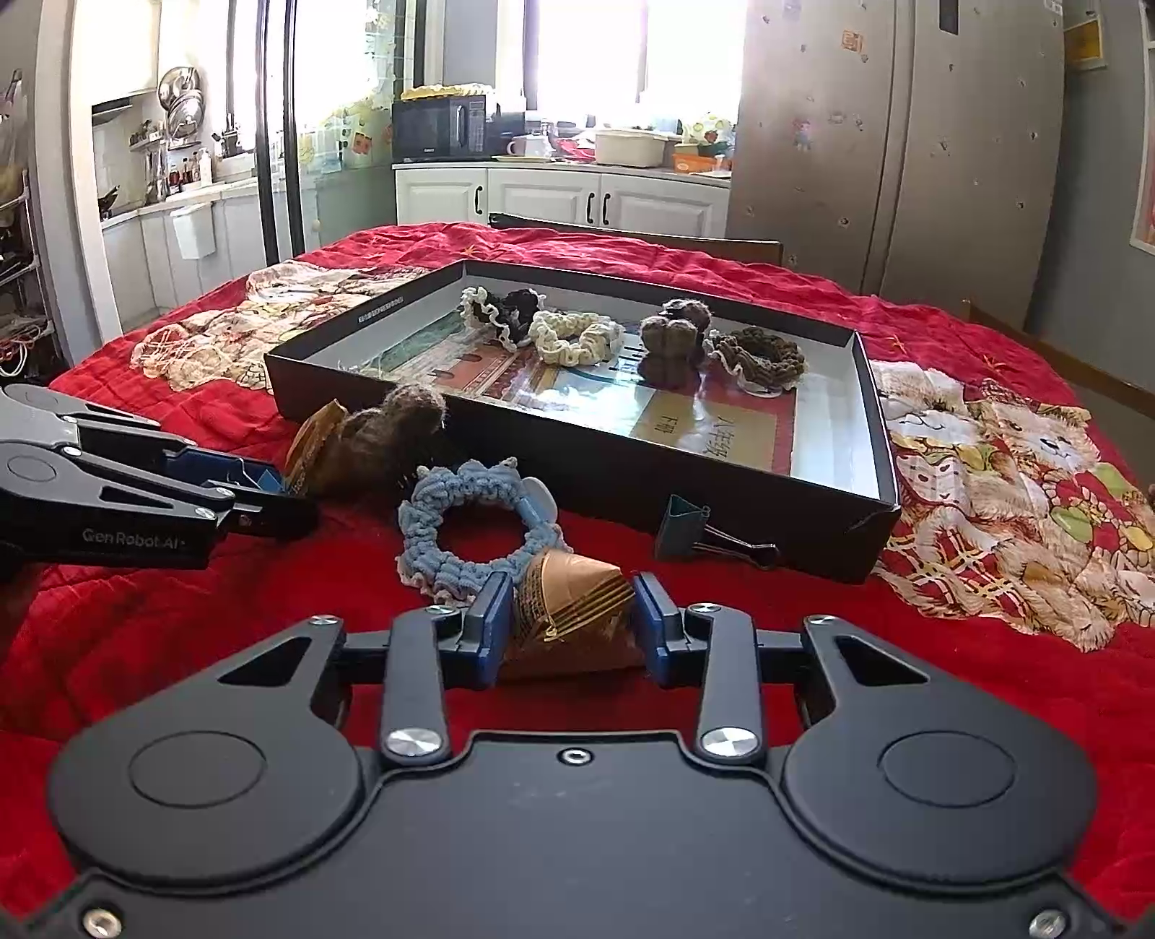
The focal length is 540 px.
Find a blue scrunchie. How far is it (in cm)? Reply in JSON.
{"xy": [431, 568], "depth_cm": 18.5}
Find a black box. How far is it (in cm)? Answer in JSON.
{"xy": [828, 513], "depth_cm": 18.1}
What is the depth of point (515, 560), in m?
0.194
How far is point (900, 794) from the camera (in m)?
0.041
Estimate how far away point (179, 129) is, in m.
2.421
